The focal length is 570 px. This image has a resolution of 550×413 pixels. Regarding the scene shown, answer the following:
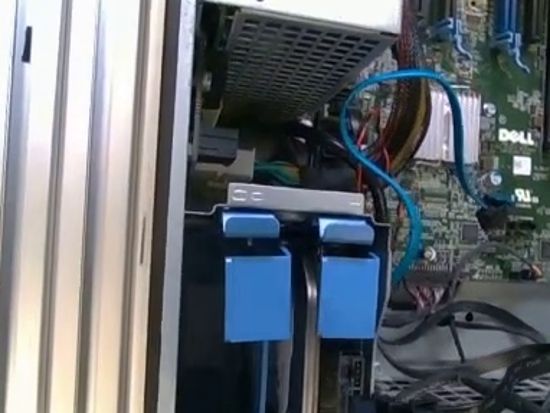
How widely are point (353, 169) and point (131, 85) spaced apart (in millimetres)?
153

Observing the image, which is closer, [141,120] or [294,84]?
[294,84]

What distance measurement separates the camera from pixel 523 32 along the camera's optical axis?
0.35 meters

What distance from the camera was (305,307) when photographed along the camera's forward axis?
186mm

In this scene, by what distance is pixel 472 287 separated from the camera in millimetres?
348

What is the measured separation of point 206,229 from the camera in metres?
0.18

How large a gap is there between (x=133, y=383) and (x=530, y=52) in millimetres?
313

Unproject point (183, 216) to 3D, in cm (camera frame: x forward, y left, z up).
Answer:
(16.1, 2.5, -0.3)

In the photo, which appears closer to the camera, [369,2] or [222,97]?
[369,2]

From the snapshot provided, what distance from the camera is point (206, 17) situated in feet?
0.60

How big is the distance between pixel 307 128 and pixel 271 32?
0.11 meters

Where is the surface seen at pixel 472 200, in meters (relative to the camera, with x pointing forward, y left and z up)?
(0.341, -0.122, 0.004)

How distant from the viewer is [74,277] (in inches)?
12.60

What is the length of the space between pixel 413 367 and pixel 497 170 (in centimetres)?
13.4

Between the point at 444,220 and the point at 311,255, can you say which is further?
the point at 444,220

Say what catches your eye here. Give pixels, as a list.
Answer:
- blue cable (458,135)

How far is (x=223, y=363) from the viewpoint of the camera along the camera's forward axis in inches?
12.52

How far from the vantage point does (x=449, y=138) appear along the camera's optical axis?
340mm
